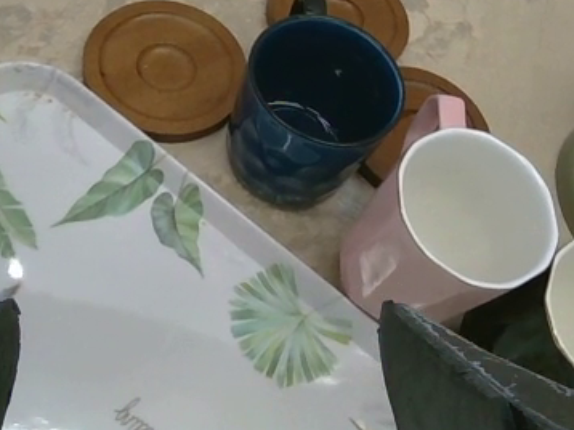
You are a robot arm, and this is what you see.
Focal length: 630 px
Q1. Suppose the image is a map with north at the top. Is the navy cup located at (x=319, y=101) north of the pinkish-white cup located at (x=457, y=227)?
(1) yes
(2) no
A1. (1) yes

Q2. In standard pixel coordinates, does the navy cup located at (x=319, y=101) have a larger x-coordinate than the pinkish-white cup located at (x=457, y=227)?
(1) yes
(2) no
A2. (2) no

Q3. Suppose a fan blew on the pinkish-white cup located at (x=457, y=227) from the side that faces away from the centre of the picture. Which way would it get pushed, right or left?
(1) left
(2) right
A3. (1) left

